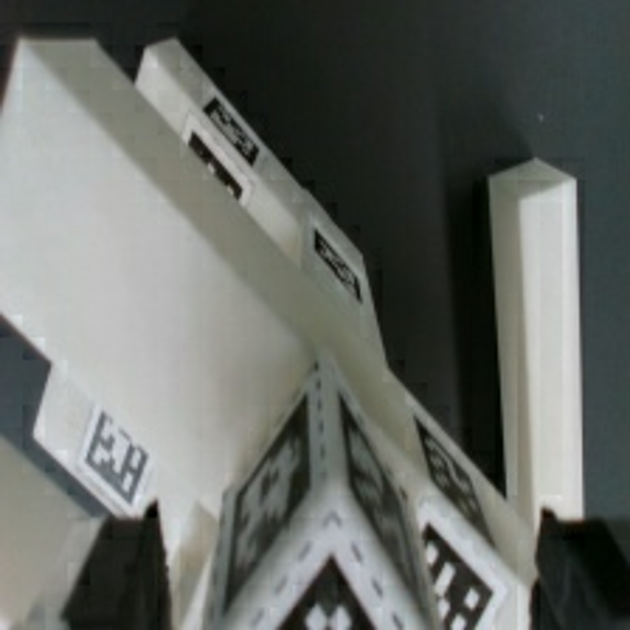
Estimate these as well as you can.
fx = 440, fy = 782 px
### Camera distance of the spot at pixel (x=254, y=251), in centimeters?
10.4 cm

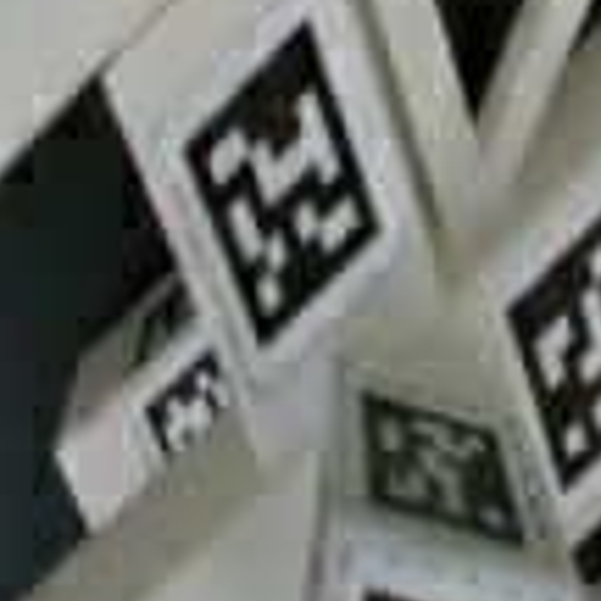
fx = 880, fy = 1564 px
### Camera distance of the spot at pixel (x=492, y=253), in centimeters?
12.4 cm

